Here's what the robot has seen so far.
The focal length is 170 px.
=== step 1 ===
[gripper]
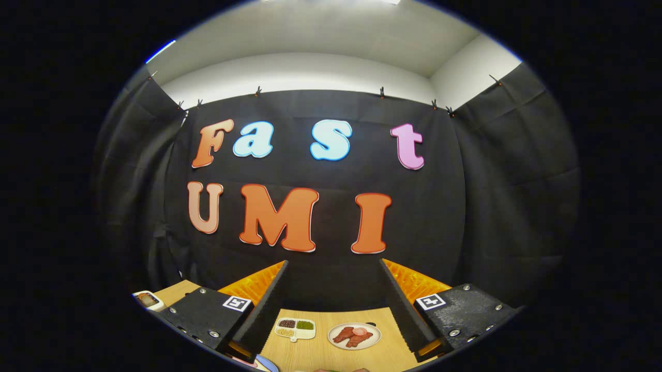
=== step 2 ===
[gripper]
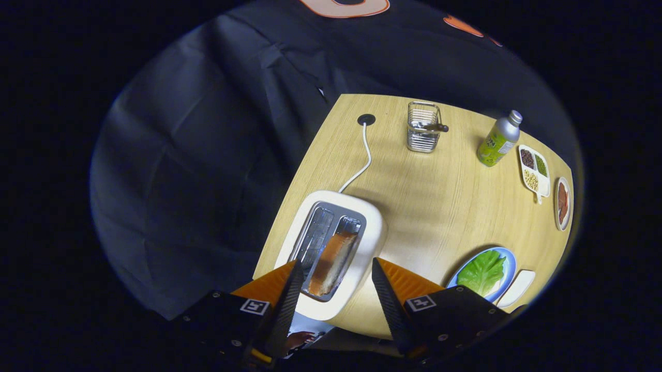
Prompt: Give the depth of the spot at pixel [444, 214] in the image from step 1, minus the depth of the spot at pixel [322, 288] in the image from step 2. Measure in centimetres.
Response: 62.1 cm.

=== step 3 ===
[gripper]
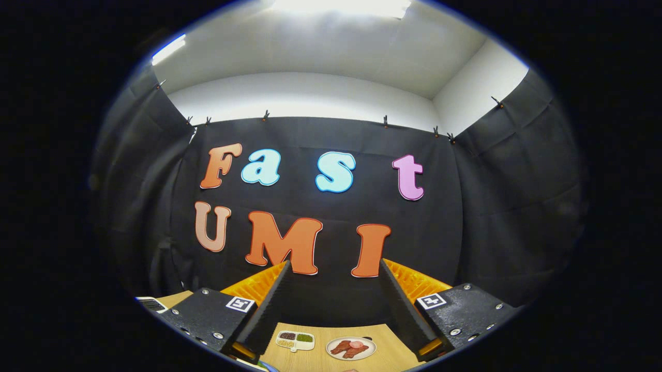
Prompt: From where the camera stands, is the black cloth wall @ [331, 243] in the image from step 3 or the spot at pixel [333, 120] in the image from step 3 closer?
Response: The black cloth wall @ [331, 243] in the image from step 3.

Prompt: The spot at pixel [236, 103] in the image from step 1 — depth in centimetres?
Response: 86.2 cm.

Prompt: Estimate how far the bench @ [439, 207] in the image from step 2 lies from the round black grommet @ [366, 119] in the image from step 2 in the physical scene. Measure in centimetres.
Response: 36.4 cm.

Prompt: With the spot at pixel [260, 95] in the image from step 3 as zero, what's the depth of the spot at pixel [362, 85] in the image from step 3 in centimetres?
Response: 45.8 cm.

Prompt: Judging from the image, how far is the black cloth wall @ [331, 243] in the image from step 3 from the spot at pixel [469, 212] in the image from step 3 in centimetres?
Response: 92.6 cm.

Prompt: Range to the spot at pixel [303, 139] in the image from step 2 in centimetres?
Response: 82.2 cm.

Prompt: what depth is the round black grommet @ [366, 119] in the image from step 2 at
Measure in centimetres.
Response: 48.0 cm.

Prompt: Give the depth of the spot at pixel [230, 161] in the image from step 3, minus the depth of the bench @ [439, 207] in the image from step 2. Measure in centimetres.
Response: 56.1 cm.

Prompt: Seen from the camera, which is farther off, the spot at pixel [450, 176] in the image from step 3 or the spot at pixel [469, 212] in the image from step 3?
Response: The spot at pixel [450, 176] in the image from step 3.

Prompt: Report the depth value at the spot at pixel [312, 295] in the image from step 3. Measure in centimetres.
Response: 62.5 cm.

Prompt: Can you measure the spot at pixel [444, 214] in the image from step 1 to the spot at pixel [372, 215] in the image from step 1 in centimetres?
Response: 44.1 cm.

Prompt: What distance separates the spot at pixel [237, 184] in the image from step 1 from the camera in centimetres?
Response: 72.3 cm.

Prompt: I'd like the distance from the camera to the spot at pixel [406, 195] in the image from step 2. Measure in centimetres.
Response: 36.2 cm.

